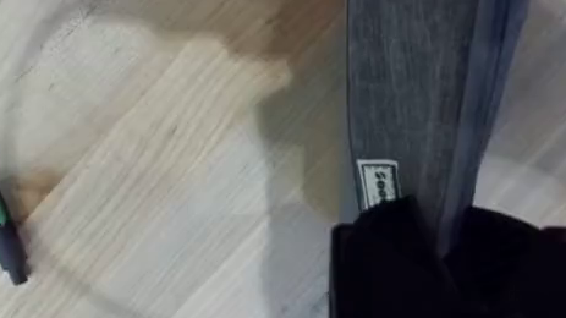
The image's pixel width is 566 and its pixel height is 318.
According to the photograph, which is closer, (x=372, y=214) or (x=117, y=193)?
(x=372, y=214)

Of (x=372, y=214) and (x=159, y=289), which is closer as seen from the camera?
(x=372, y=214)

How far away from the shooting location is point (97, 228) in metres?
0.242

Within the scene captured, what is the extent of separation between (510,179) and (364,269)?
0.542ft

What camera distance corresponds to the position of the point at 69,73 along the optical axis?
0.742 feet

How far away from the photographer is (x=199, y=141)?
23.8cm

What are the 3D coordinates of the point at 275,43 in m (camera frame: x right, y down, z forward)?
(-0.003, -0.059, 0.232)

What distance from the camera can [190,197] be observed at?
24.3cm

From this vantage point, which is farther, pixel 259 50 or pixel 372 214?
pixel 259 50

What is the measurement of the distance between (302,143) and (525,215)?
149 millimetres

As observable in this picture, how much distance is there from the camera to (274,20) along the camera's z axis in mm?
230

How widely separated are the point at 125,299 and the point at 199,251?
0.048m

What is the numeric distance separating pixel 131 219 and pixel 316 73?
4.90 inches

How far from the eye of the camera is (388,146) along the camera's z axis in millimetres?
184

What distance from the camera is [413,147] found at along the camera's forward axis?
6.83 inches

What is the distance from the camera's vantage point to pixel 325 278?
0.260 meters

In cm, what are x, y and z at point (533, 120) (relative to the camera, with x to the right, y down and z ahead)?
(14.9, -2.3, 25.4)

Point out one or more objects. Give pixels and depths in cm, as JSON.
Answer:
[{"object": "fabric", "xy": [423, 59], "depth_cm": 16.7}]
